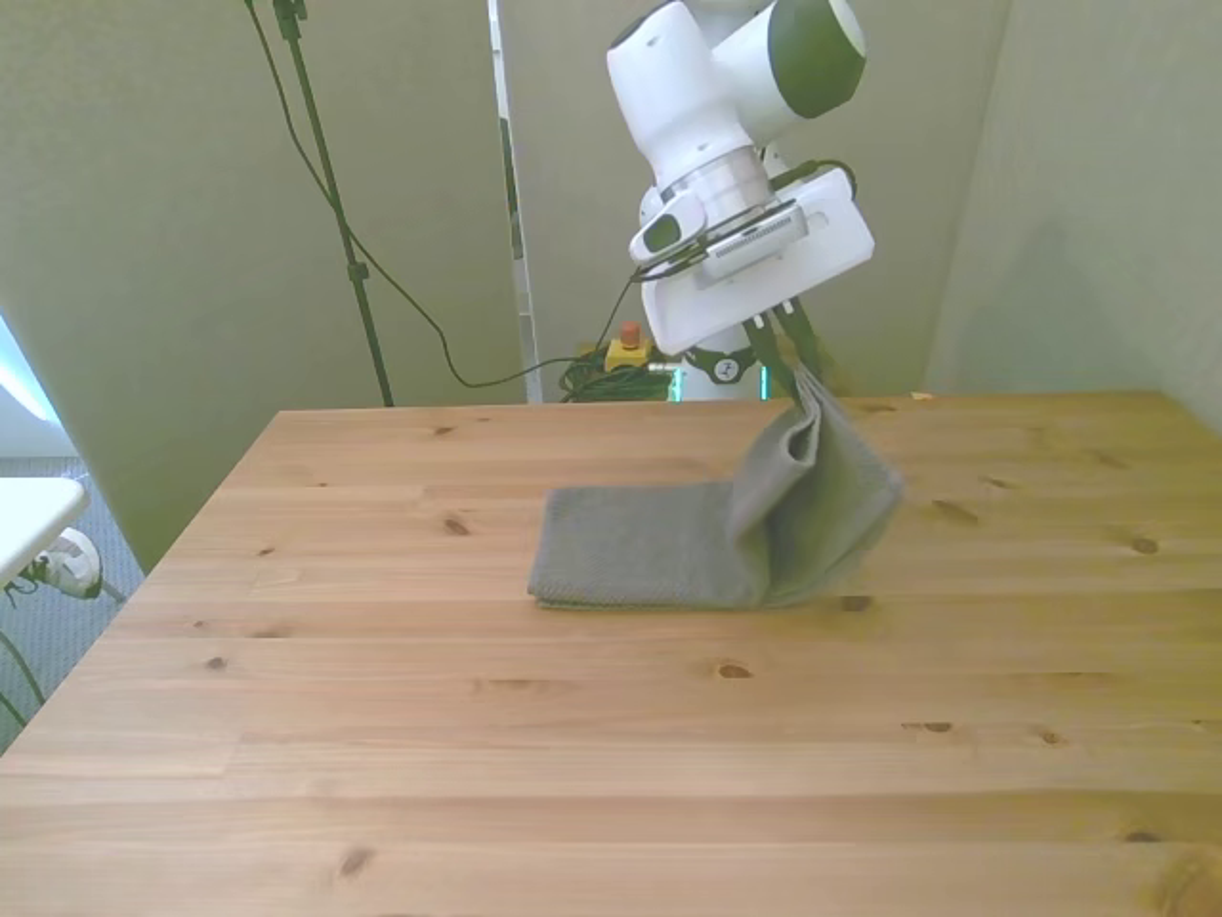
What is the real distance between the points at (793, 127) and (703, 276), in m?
0.157
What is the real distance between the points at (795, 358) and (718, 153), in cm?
17.9
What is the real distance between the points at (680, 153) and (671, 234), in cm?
6.1
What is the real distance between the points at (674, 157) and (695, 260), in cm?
8.1
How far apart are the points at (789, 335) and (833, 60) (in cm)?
21.5
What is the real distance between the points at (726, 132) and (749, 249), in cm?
9.2
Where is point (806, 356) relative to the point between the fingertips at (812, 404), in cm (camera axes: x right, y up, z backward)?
-1.0, 4.0, 1.9
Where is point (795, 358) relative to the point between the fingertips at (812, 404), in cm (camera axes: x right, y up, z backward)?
-1.9, 3.8, 1.7
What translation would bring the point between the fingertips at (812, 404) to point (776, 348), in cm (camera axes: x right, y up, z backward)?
-3.6, 4.6, 1.9
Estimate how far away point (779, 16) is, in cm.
59.9
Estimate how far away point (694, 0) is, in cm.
79.1
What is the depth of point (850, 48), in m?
0.594
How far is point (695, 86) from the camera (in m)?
0.578
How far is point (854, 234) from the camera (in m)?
0.620
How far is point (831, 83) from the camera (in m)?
0.603
